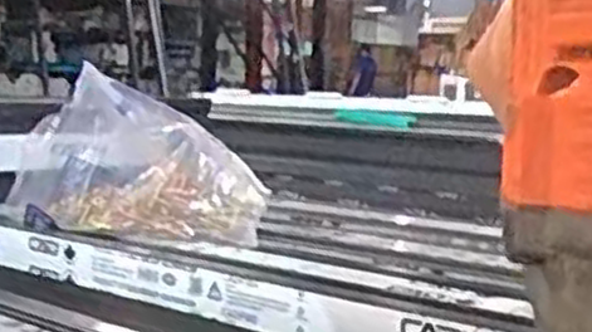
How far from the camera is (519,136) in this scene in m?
0.208

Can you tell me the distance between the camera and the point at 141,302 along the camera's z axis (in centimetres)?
64.2

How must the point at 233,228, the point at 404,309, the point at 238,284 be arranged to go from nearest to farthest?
the point at 404,309 < the point at 238,284 < the point at 233,228

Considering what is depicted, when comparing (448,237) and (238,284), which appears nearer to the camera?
(238,284)

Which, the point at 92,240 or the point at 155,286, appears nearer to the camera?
the point at 155,286

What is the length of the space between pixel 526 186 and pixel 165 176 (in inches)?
21.77

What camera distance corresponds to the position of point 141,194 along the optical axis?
0.735 metres

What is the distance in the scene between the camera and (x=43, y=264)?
2.373ft

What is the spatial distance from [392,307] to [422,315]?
0.018 m

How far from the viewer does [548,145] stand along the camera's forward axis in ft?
0.672

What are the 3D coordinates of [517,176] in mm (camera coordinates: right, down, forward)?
(46, 2, 208)

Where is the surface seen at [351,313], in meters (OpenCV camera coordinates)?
(0.030, 0.080, 0.537)

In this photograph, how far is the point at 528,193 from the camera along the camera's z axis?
207mm

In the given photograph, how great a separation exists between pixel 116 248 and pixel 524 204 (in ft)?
1.665

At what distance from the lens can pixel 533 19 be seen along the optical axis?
21.3cm

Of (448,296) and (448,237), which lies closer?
(448,296)

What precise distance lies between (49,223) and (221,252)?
17.2 cm

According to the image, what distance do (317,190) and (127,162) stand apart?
451 mm

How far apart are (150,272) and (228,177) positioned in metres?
0.128

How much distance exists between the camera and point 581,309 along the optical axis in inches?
8.00

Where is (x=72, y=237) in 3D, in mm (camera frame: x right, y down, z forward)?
(-164, 52, 723)

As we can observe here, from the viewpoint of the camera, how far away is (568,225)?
20.2 centimetres

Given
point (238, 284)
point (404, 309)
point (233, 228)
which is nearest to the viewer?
point (404, 309)
